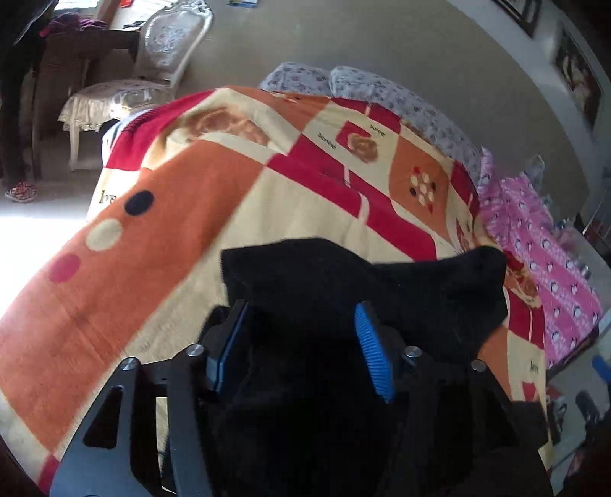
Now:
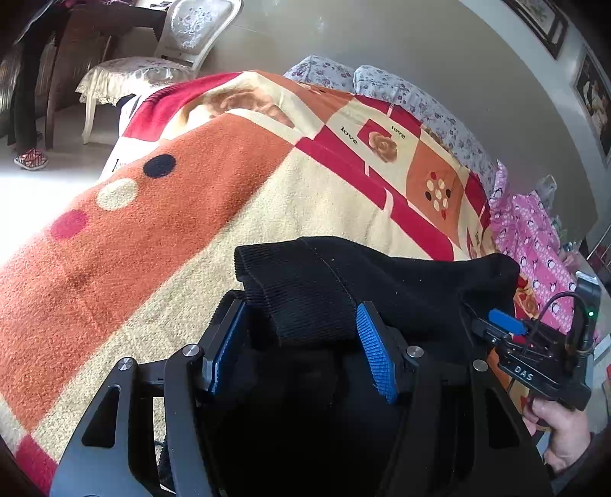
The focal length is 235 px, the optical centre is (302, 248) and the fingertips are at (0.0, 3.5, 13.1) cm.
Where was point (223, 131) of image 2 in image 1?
[197, 160]
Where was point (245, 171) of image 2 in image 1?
[220, 198]
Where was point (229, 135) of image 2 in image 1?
[202, 163]
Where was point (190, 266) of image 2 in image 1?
[175, 297]
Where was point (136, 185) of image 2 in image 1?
[120, 225]
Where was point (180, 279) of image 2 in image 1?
[167, 310]
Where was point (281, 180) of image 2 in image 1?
[254, 204]
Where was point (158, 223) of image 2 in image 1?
[143, 260]
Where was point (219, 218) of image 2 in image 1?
[198, 248]
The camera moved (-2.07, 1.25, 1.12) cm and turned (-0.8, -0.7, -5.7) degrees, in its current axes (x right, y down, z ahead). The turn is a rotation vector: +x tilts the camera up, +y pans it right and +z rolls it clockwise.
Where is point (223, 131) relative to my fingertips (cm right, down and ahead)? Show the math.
In image 1: (197, 160)
Lens distortion: too large to triangulate
Depth by eye ~ 22.5 cm
Right of the camera ~ -8.6 cm
Down from the camera ~ -12.9 cm
From the fingertips = (right, down, depth) - fingertips = (-8.6, -12.9, 22.5) - (0.0, 3.5, 13.1) = (-8.6, -16.4, 9.4) cm
Would the fingertips close on that exact spot? no
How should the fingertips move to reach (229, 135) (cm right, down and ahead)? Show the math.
In image 1: (202, 163)
Lens distortion: too large to triangulate
Depth by eye ~ 22.6 cm
Right of the camera ~ -8.0 cm
Down from the camera ~ -12.4 cm
From the fingertips = (right, down, depth) - fingertips = (-8.0, -12.4, 22.6) - (0.0, 3.5, 13.1) = (-8.0, -15.9, 9.5) cm
Would the fingertips close on that exact spot? no
